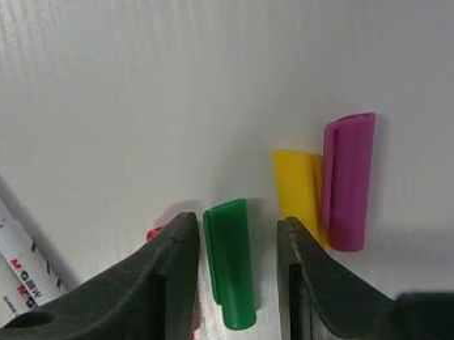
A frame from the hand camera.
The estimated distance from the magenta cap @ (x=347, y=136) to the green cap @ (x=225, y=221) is 4.5 cm.
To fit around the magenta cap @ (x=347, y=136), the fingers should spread 1.4 cm.
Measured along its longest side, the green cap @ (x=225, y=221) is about 4.0 cm.
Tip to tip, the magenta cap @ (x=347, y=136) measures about 4.2 cm.
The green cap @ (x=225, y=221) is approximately 1.3 cm in width.
